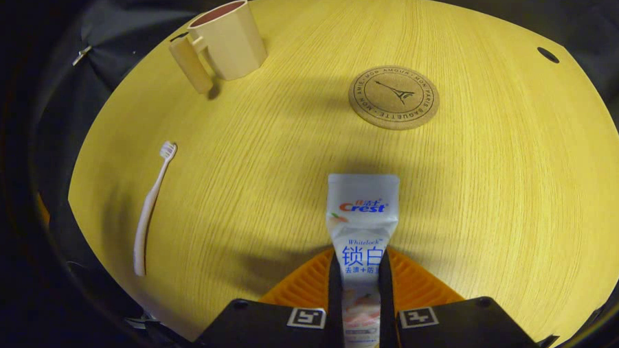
Prompt: The point at x=484, y=271 and the point at x=231, y=159: which one is nearer to the camera? Use a full sentence.
Response: Of the point at x=484, y=271 and the point at x=231, y=159, the lower depth value goes to the point at x=484, y=271.

Prompt: please estimate depth for the point at x=462, y=75
In inches, please. Use a full sentence.
Response: The camera is separated from the point at x=462, y=75 by 7.7 inches.

Prompt: The point at x=527, y=181 or the point at x=471, y=305, which one's closer? Use a full sentence.
Response: The nearer to the camera, of the point at x=471, y=305 and the point at x=527, y=181, is the point at x=471, y=305.

Prompt: Looking at this photo, what's the depth of the point at x=244, y=60 (inches)? Use a full sentence.
Response: The photo places the point at x=244, y=60 at a depth of 9.0 inches.

Prompt: What depth does the camera see the point at x=490, y=16 at (inches)? Use a full sentence.
Response: The range from the camera to the point at x=490, y=16 is 9.2 inches.

